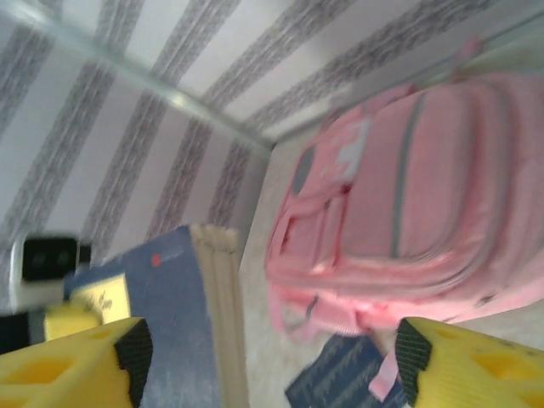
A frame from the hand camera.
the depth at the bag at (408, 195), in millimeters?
Estimated at 358 millimeters.
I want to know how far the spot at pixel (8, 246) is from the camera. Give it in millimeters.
About 662 millimeters.
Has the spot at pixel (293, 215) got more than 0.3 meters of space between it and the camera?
yes
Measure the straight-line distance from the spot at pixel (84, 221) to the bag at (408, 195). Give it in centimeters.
They're about 68.6 centimeters apart.
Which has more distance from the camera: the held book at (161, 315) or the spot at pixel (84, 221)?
The spot at pixel (84, 221) is further away.
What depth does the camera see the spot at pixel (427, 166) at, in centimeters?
Its depth is about 35.3 centimeters.
